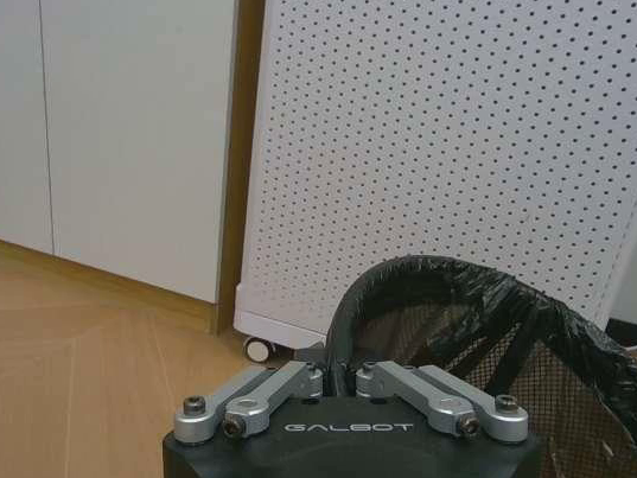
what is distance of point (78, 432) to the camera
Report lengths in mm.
Roughly 604mm from the viewpoint.
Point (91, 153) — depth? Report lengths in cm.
85.6cm from the camera.
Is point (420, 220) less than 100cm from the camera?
Yep.
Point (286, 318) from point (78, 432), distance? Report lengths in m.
Around 0.343m, point to point.
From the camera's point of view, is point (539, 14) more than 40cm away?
Yep.
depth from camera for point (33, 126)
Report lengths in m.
Close to 0.884m.
